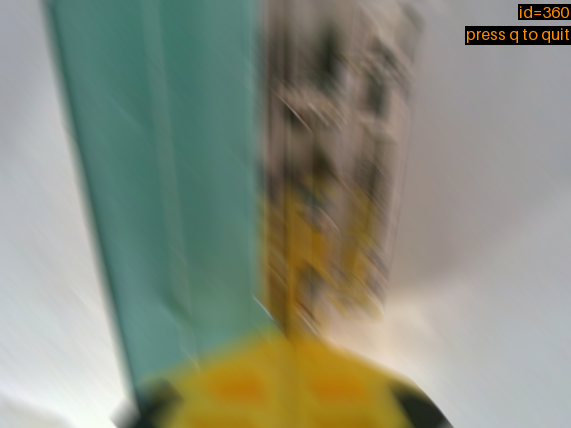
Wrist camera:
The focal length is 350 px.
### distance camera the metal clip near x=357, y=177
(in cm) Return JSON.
{"value_cm": 7.4}

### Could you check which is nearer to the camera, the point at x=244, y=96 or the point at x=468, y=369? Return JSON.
{"value": "point at x=244, y=96"}

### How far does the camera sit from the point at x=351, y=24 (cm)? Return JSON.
{"value_cm": 6.5}

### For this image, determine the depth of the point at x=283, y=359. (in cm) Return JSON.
{"value_cm": 7.5}

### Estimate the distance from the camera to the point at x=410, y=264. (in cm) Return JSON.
{"value_cm": 8.7}

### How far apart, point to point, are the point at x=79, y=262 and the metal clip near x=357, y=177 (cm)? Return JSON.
{"value_cm": 7.1}

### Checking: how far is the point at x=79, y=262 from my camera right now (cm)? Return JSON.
{"value_cm": 8.7}

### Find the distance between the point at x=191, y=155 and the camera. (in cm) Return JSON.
{"value_cm": 7.4}

